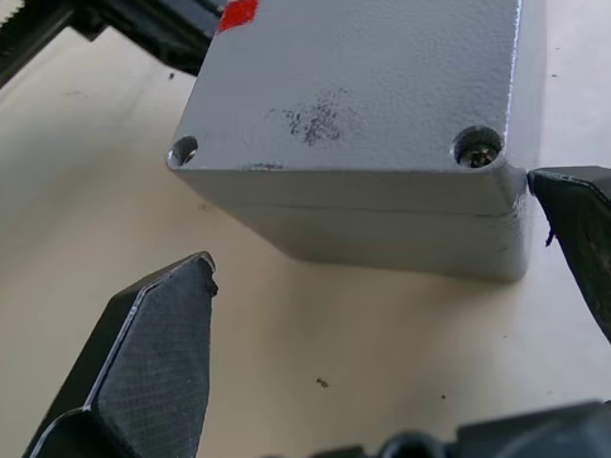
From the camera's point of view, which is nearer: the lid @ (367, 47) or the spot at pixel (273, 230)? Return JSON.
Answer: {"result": "lid @ (367, 47)"}
